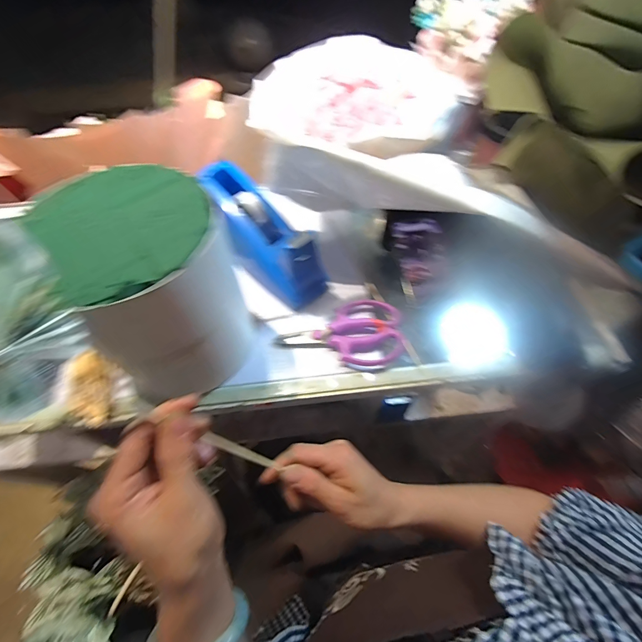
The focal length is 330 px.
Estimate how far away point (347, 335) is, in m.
0.42
